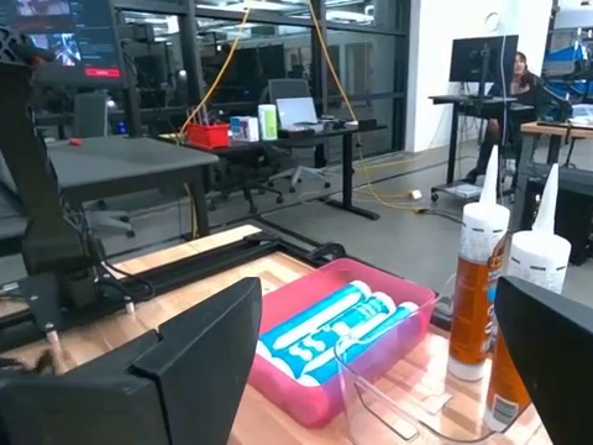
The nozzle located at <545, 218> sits 29.7 cm from the gripper's fingertips.
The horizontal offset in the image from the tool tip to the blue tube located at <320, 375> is 4.3 cm left.
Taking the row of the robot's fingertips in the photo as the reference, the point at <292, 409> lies below it.
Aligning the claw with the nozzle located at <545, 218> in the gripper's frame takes 16.5 cm right and 6.5 cm down.
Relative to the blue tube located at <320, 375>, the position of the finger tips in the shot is higher.
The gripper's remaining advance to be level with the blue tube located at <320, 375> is 27.1 cm.
